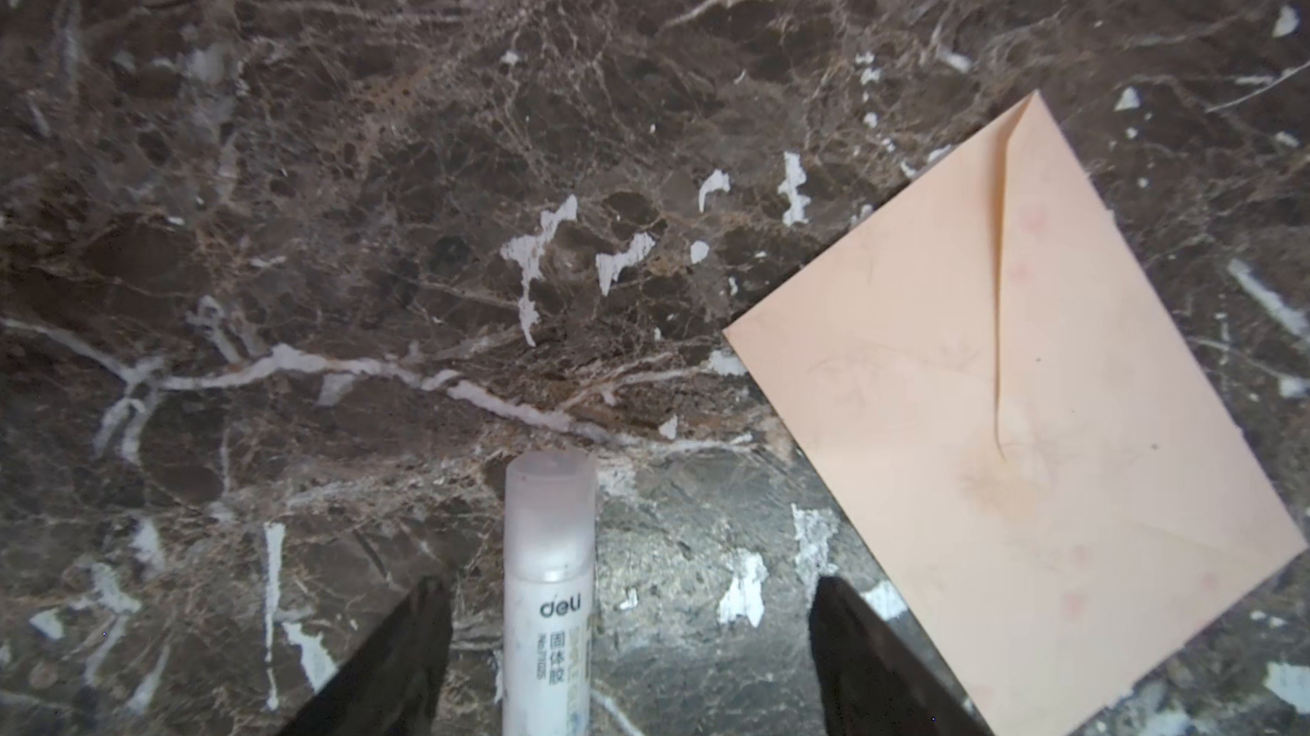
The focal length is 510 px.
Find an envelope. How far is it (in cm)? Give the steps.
Position in the image: (978, 374)
Edge pixels: (879, 211), (1176, 650)
Size in pixels = √((1176 − 879)² + (650 − 211)²) = 530 px
Actual size ≈ 16.0 cm
Depth = focal length × actual size / size in pixels = 510 × 16.0 / 530 = 15.4 cm
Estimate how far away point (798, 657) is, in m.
0.160
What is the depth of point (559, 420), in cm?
15.6
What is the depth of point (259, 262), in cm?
15.3
